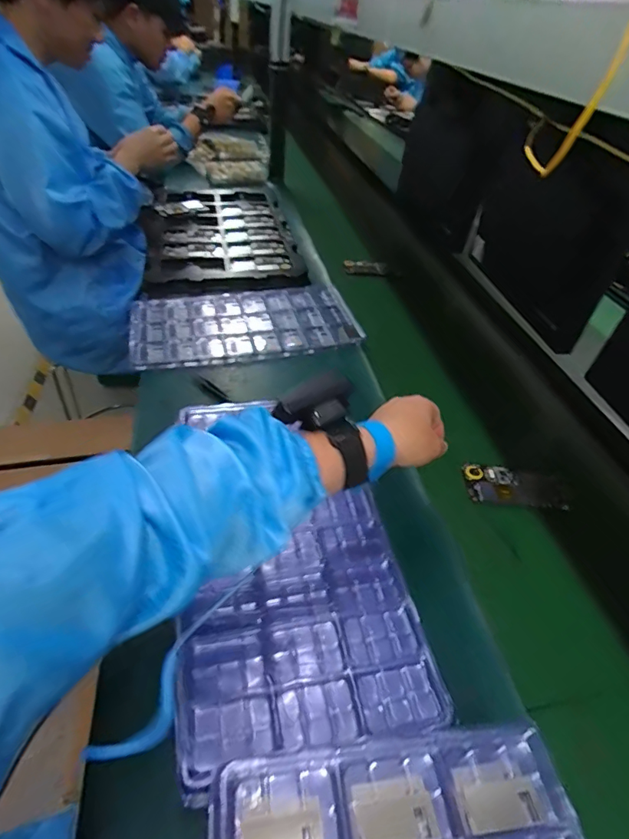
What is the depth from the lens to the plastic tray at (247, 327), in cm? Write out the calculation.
Opposite edges: (129, 338), (355, 318)
Physical size across the view ~ 40.4 cm
Size in the image = sqrt((355 - 129)**2 + (338 - 318)**2) = 227 px
Focal length ~ 470 px
Distance from the camera = focal length * physical size / size in the image = 470 * 40.4 / 227 = 83.6 cm
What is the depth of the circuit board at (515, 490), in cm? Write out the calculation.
Opposite edges: (464, 482), (567, 492)
Physical size across the view ~ 13.3 cm
Size in the image = sqrt((567 - 464)**2 + (492 - 482)**2) = 103 px
Distance from the camera = focal length * physical size / size in the image = 470 * 13.3 / 103 = 60.7 cm
